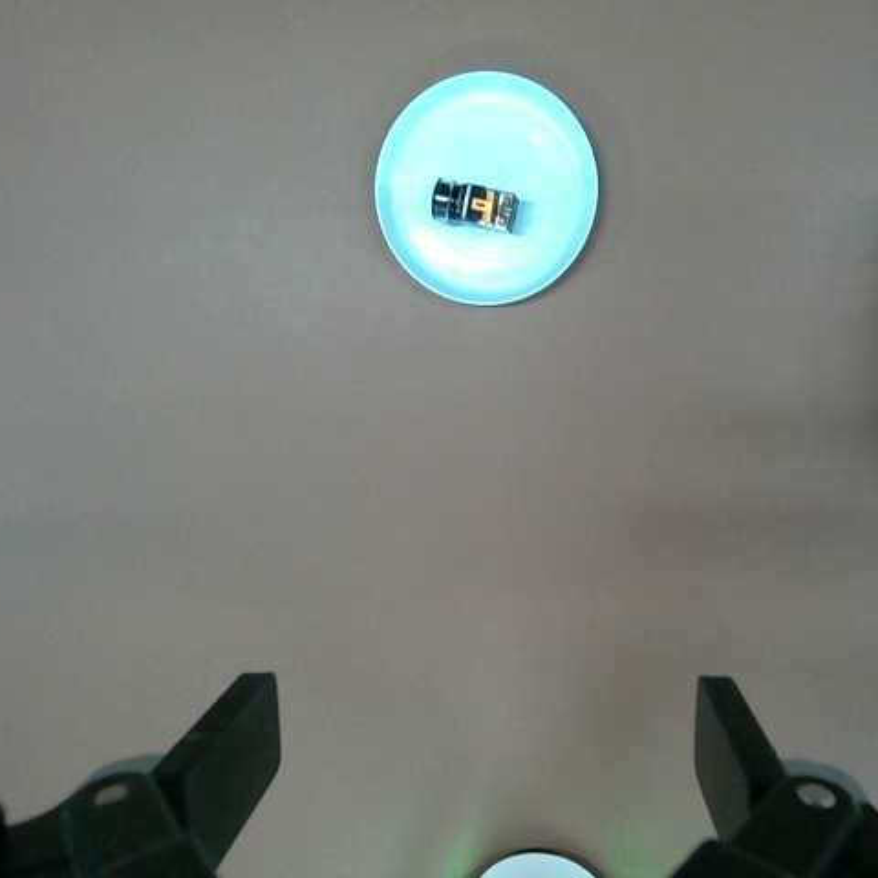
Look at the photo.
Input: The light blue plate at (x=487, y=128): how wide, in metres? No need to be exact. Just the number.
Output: 0.19
